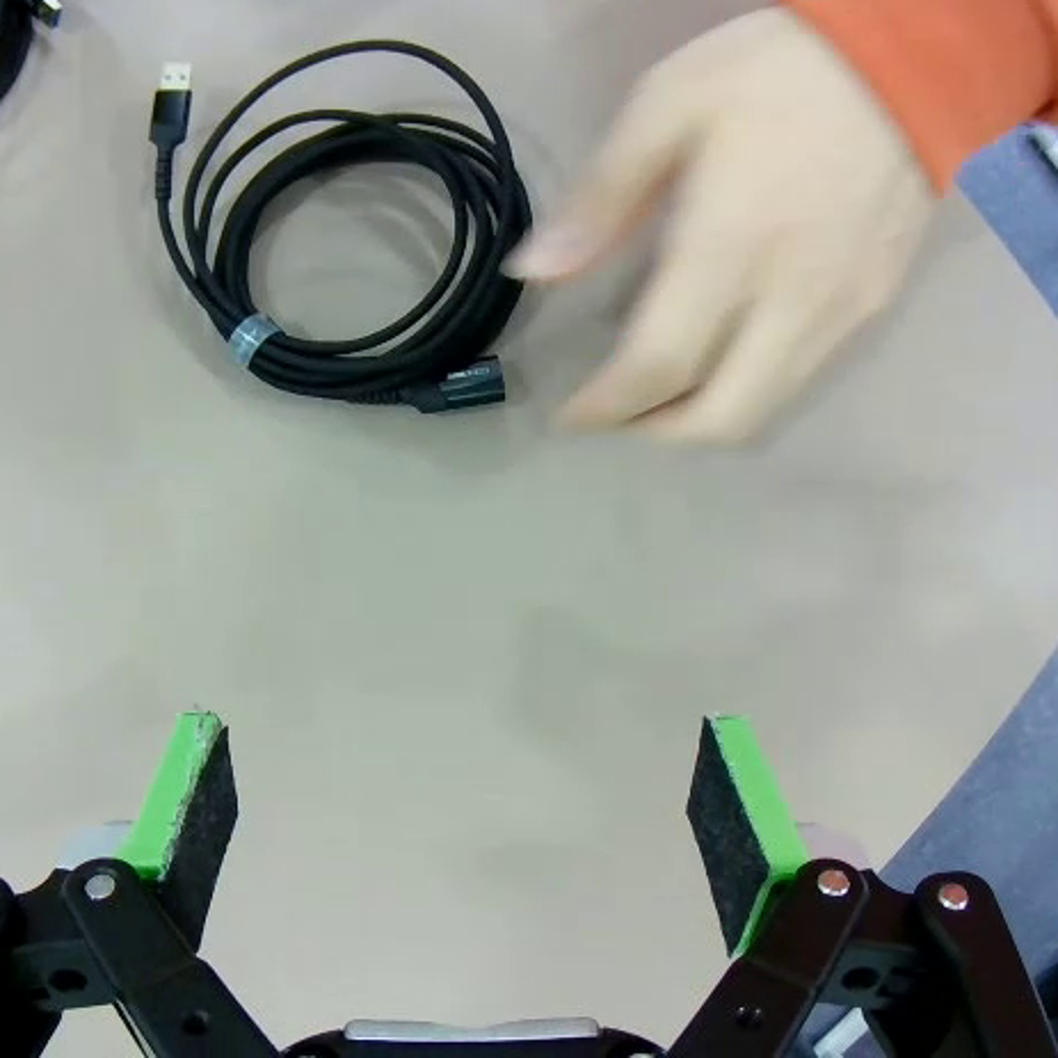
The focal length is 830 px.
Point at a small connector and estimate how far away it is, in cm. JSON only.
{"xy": [474, 385], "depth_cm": 28.1}
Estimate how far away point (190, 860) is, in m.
0.104
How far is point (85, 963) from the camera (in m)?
0.085
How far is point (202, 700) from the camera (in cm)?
29.1
